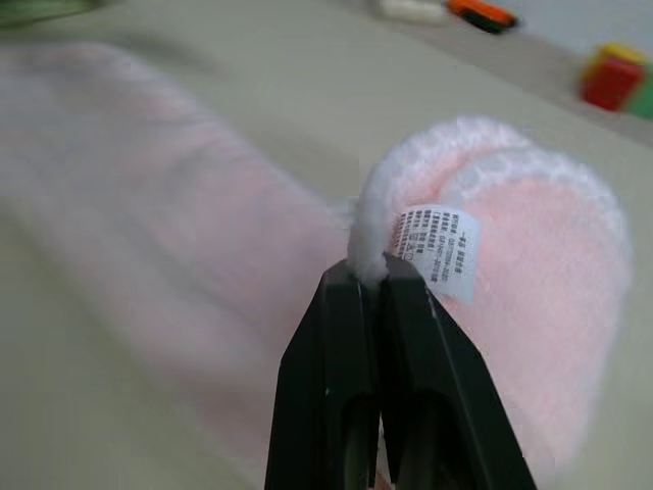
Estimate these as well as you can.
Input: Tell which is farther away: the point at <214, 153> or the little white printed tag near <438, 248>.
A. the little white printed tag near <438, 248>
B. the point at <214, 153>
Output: B
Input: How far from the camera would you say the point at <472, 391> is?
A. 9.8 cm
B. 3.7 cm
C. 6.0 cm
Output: C
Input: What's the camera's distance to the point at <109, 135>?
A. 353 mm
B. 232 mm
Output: B
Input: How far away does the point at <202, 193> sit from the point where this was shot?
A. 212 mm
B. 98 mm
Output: A
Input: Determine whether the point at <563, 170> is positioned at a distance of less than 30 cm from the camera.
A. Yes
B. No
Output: A
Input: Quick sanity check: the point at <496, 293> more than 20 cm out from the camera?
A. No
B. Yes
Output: A
